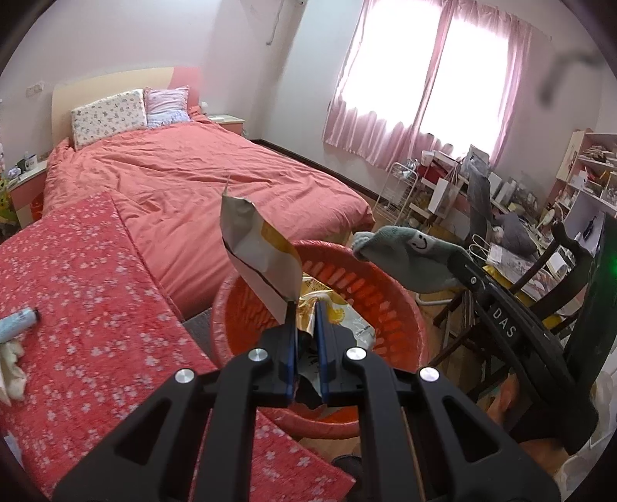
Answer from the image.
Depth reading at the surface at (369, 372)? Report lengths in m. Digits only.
0.07
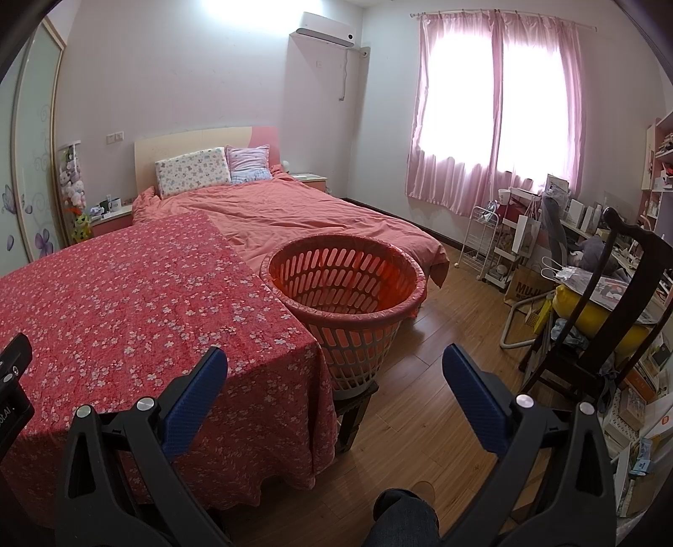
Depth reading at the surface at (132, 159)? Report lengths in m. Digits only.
1.60
